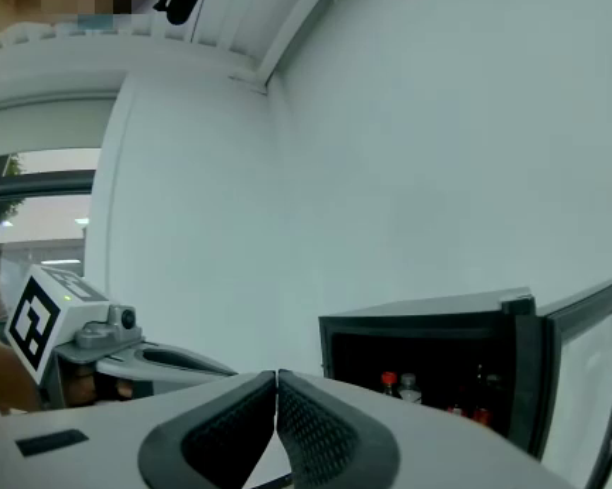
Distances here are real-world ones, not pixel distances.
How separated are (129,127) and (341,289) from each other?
4.476ft

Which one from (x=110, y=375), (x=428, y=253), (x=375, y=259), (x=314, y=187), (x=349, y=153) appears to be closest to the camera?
(x=110, y=375)

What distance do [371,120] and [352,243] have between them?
519mm

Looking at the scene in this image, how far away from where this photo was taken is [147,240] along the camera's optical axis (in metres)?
0.784

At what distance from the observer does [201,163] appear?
1011mm

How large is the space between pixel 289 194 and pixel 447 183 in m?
0.817

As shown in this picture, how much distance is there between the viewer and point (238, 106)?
1.248 m

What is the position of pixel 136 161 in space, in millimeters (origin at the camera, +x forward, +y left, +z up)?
(832, 823, 428)

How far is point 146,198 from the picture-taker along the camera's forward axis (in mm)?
824

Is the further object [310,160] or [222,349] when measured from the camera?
[310,160]

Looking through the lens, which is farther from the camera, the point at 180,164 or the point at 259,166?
the point at 259,166

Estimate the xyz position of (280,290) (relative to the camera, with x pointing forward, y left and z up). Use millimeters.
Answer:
(1051, 126, -232)

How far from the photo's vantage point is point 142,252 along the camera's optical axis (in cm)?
76.1

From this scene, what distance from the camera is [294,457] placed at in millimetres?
71

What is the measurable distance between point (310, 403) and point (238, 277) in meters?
0.945

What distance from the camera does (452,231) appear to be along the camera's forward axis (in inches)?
22.74

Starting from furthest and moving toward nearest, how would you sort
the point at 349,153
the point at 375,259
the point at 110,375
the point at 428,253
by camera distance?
the point at 349,153, the point at 375,259, the point at 428,253, the point at 110,375

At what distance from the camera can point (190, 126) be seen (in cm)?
103.3

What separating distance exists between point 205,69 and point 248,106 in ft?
1.540

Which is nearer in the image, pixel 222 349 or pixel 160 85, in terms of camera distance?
pixel 222 349

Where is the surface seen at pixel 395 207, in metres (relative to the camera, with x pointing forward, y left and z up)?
(0.737, -0.316, 0.134)

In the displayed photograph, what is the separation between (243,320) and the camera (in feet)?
3.011

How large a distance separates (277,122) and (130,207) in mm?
1035
